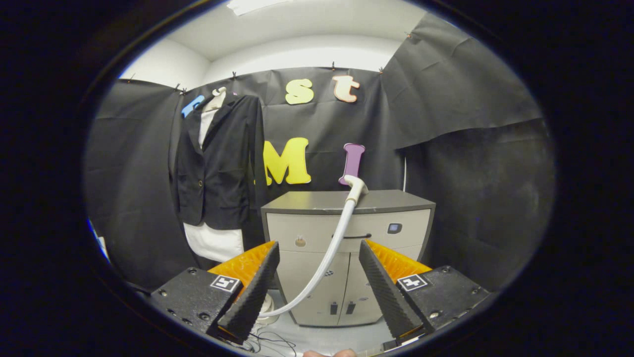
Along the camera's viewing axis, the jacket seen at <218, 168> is 49.4 centimetres out.
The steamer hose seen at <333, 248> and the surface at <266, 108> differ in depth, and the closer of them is the steamer hose seen at <333, 248>.
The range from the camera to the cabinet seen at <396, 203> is 44.3 centimetres.
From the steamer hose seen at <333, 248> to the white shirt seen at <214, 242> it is 46.7 centimetres.
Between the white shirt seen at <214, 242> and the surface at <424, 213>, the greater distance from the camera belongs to the white shirt seen at <214, 242>.
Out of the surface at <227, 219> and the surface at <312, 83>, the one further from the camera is the surface at <312, 83>.
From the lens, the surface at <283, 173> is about 93.4 centimetres away.
